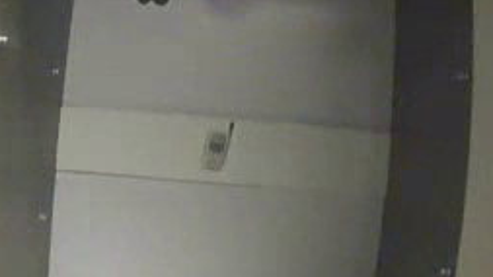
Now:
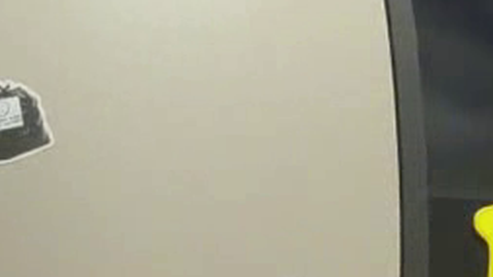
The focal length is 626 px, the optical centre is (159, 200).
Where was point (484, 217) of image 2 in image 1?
out of view
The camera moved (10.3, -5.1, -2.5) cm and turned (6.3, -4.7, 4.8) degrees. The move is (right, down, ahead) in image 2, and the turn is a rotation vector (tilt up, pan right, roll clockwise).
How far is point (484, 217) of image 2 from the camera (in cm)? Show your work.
Same point in image 1: out of view, so can't triangulate
Depth ≈ 89.6 cm
